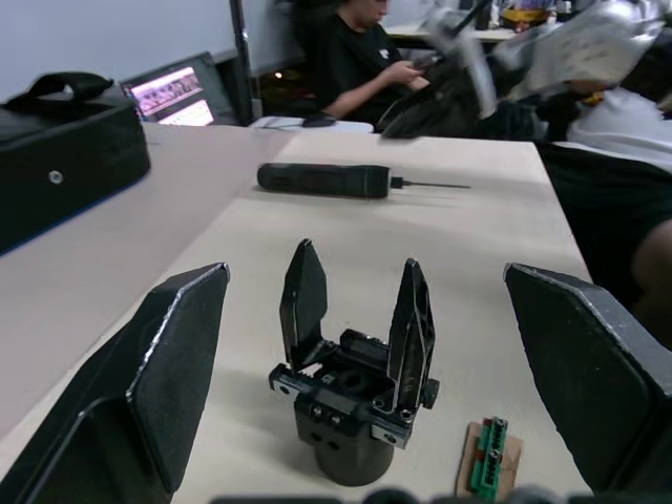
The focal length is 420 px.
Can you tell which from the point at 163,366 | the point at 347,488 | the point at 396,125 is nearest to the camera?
the point at 163,366

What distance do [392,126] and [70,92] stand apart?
15.76 inches

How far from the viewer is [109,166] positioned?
1.731 feet

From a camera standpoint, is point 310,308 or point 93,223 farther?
point 93,223

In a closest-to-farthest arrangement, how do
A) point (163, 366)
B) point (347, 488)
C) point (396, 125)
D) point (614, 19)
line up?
point (163, 366) < point (347, 488) < point (614, 19) < point (396, 125)

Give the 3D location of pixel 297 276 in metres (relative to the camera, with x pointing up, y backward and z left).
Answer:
(-0.013, -0.185, 0.017)

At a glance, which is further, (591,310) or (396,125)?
(396,125)

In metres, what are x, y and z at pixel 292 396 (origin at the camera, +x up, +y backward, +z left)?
(-0.078, -0.214, 0.022)

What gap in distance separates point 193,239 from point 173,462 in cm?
41.4

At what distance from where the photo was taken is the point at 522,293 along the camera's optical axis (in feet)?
0.313

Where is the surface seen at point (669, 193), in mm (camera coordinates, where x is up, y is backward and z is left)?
(103, -798, -655)

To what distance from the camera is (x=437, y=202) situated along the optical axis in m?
0.491

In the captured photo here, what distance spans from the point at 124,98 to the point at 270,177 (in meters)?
0.227

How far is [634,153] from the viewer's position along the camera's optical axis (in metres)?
0.871

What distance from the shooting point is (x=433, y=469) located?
9.09 inches

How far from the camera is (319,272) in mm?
204

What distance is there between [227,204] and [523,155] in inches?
17.25

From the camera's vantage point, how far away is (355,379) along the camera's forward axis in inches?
8.37

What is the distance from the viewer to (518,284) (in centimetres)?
9.7

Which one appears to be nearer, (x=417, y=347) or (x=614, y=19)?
(x=417, y=347)

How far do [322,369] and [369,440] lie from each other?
1.70 inches

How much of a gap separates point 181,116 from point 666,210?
3.539 feet

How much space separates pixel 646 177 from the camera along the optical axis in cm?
84.1
